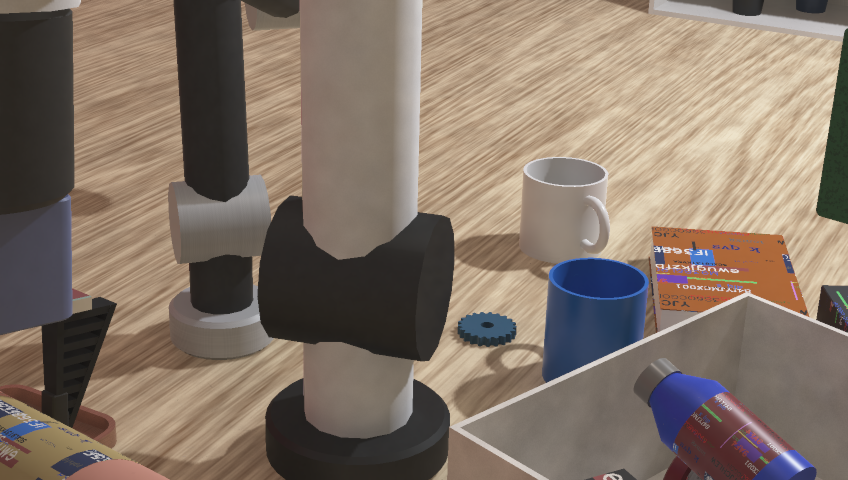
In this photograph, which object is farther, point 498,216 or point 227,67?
point 498,216

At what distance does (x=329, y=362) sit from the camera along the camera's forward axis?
0.953 meters

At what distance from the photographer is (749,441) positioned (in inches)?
31.90

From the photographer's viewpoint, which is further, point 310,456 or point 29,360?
point 29,360

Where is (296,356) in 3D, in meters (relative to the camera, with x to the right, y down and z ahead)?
(-0.107, 0.098, 1.154)

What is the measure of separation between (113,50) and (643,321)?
1145 millimetres

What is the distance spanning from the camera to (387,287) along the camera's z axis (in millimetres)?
907

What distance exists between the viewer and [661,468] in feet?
3.280

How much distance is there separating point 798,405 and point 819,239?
1.502ft

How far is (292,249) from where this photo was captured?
926 millimetres

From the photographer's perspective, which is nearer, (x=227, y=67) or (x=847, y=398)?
(x=847, y=398)

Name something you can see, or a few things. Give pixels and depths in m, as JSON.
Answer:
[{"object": "gear", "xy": [487, 329], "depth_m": 1.191}, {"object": "book", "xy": [717, 272], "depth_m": 1.253}]

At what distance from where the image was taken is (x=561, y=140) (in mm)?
1682

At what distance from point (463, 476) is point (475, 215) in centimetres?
64.8

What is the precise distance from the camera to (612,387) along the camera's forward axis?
923mm

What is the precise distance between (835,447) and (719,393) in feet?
0.630

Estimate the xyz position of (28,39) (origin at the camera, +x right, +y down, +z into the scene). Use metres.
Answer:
(-0.129, -0.065, 0.447)

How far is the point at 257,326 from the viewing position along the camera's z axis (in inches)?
45.03
